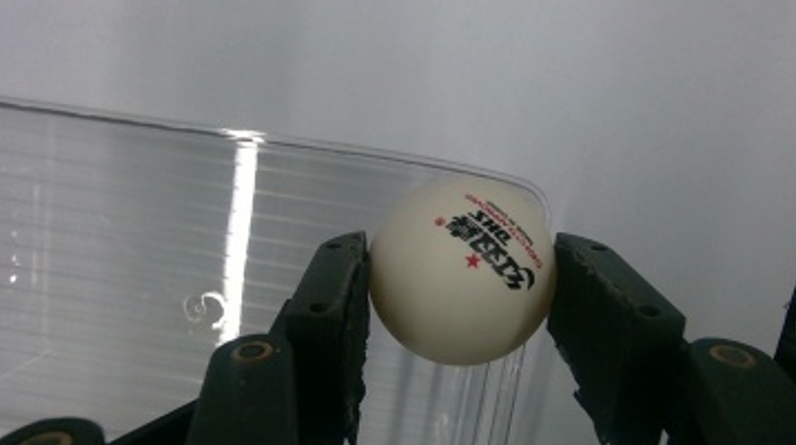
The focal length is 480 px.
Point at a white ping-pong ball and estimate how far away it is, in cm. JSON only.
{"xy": [462, 268], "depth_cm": 8.0}
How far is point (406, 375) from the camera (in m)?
0.232
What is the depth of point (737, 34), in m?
0.200
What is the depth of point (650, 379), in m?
0.068
